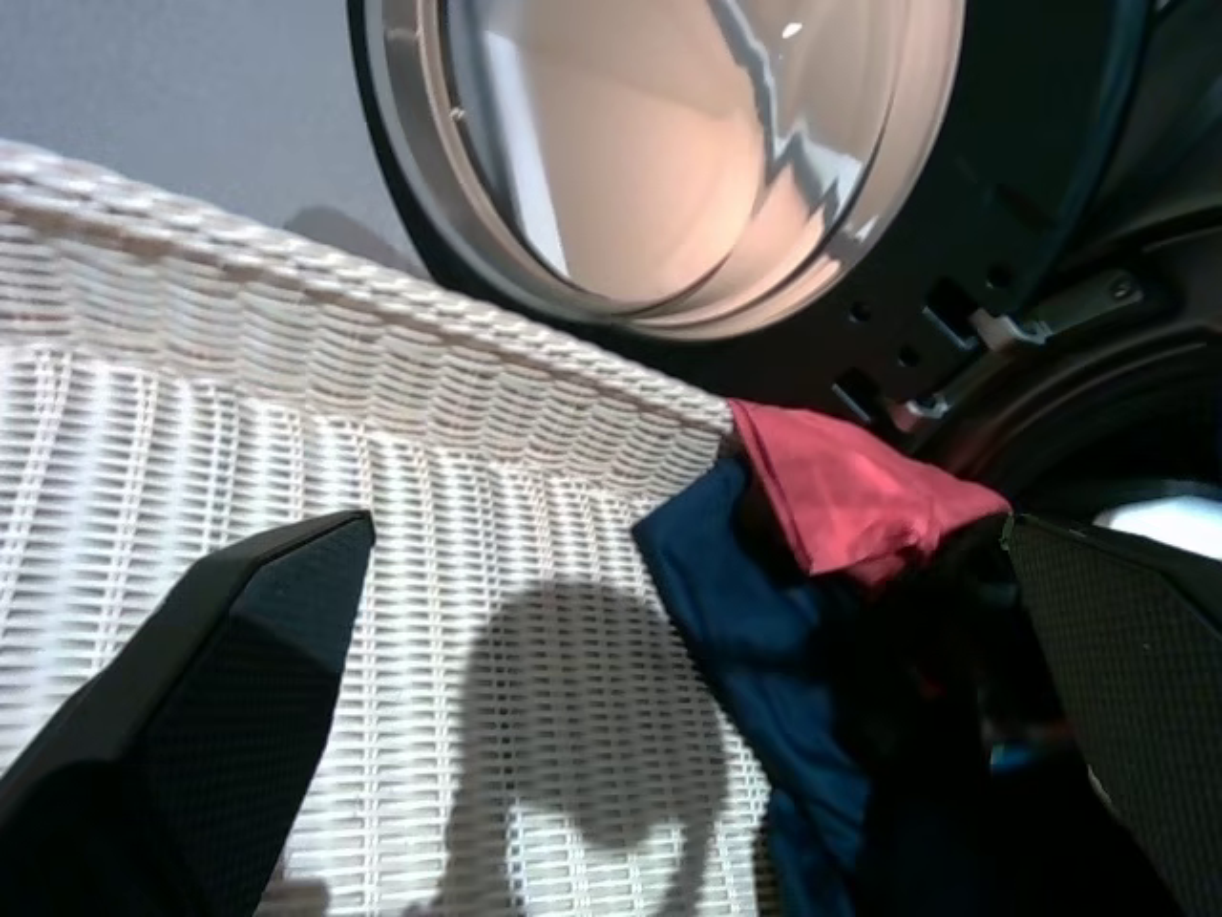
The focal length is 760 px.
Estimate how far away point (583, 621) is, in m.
0.325
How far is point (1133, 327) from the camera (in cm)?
33.5
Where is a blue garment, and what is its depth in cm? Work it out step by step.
Pixel: (757, 635)
Endpoints: (708, 473), (860, 853)
Apparent span = √((860 − 708)² + (853 − 473)²) = 409 px
Actual span ≈ 18.3 cm
Distance from the camera = focal length × actual span ÷ apparent span = 760 × 18.3 ÷ 409 = 34.0 cm
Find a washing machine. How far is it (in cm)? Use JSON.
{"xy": [927, 220], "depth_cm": 34.1}
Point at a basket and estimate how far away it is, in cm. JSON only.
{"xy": [218, 377], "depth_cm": 27.5}
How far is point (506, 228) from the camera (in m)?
0.428
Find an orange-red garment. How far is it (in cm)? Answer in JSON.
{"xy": [863, 511], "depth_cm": 34.6}
